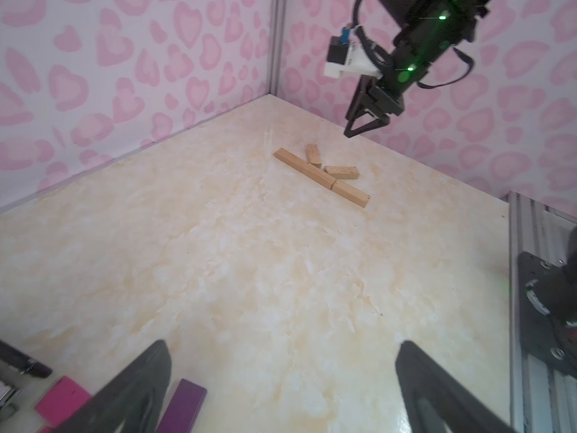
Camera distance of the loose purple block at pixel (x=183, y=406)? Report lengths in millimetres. Approx. 238 millimetres
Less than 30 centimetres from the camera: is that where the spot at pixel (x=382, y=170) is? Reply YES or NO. NO
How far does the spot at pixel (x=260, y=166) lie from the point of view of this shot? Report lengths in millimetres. Approx. 533 millimetres
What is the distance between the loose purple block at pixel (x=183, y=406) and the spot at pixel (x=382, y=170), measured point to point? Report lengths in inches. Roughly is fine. Approx. 22 inches
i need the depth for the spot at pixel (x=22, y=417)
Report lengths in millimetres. Approx. 224 millimetres
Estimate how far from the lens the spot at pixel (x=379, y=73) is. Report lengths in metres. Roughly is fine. Approx. 0.38 metres
